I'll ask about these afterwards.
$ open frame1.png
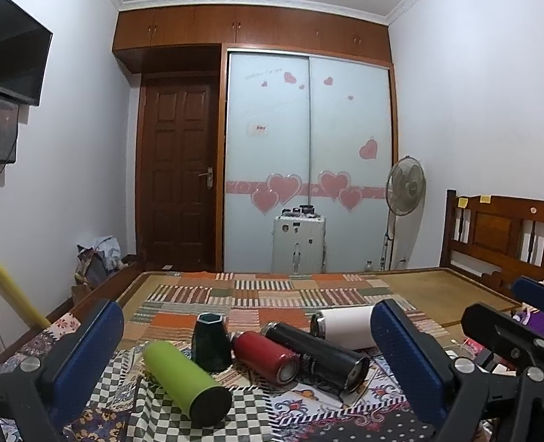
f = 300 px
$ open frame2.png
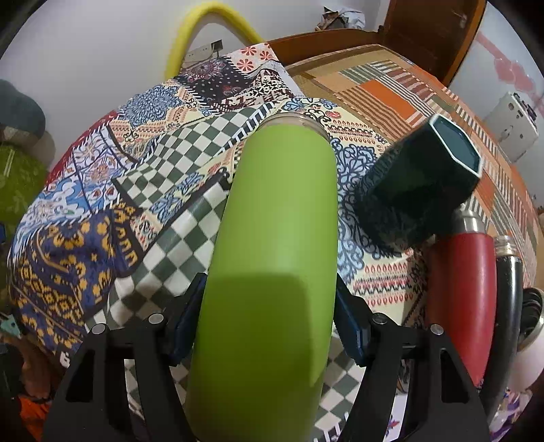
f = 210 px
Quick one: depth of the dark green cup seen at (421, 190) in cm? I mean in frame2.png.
The camera is 9.1 centimetres from the dark green cup seen at (421, 190).
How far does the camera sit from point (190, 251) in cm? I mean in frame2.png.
Point (190, 251) sits about 13.6 centimetres away.
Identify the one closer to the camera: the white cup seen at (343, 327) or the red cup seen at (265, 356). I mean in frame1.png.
The red cup, by the look of it.
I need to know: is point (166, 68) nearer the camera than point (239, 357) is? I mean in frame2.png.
no
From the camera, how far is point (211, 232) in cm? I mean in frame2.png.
It's about 14.5 centimetres away.
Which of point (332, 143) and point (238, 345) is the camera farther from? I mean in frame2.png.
It would be point (332, 143).
